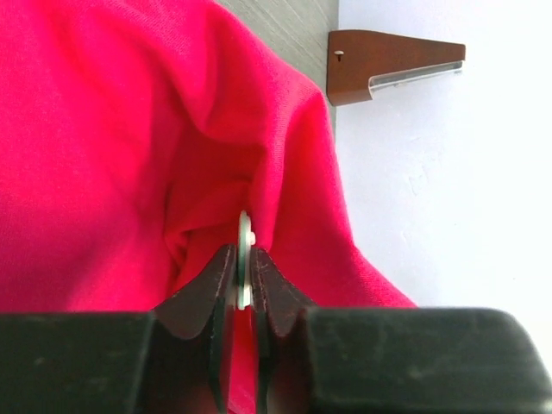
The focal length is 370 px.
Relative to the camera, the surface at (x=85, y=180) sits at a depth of 14.4 centimeters.
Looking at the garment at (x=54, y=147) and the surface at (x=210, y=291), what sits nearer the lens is the surface at (x=210, y=291).
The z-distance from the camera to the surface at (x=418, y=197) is 69.1 centimeters.
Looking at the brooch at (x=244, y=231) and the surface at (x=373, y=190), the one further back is the surface at (x=373, y=190).
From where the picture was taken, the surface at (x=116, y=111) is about 15.4 centimeters away.
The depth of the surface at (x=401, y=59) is 58.5 centimeters.
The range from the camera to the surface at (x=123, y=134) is 16.1 centimeters.
